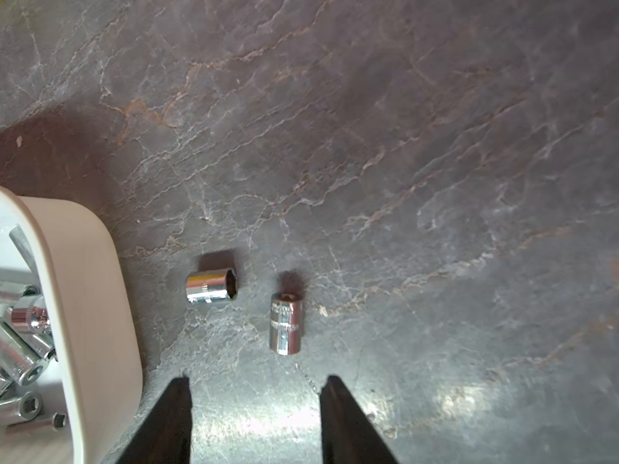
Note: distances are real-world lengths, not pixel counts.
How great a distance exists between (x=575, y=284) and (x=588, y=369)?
3.4 centimetres

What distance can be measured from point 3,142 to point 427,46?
11.03 inches

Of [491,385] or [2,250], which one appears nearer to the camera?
[491,385]

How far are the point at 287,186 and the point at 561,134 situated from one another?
0.402 ft

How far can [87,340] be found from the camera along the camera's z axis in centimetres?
14.7

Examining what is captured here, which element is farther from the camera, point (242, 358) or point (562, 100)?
point (242, 358)

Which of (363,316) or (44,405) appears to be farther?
(44,405)

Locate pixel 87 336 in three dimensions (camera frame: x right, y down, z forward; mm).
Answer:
(-107, 48, 147)

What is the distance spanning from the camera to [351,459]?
0.072m

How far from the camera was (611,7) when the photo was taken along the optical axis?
0.157 m

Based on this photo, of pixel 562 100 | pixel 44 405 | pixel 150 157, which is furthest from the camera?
pixel 44 405

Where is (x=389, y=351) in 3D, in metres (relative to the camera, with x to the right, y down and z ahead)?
(0.038, 0.056, 0.181)

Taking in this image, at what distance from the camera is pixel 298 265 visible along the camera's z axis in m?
0.183

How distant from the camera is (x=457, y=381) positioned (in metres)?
0.179

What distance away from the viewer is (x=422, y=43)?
0.166 meters

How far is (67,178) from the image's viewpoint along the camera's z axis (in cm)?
19.8

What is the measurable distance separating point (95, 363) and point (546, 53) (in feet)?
0.805

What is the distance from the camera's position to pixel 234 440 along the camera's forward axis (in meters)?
0.197

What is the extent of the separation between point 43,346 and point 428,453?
23.3 cm

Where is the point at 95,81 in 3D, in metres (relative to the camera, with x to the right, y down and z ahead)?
(-0.139, -0.091, 0.189)

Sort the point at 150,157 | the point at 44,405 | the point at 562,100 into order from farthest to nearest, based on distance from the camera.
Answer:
the point at 44,405 > the point at 150,157 > the point at 562,100

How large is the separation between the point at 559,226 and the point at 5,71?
343 mm

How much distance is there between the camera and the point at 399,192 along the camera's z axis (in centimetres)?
17.4
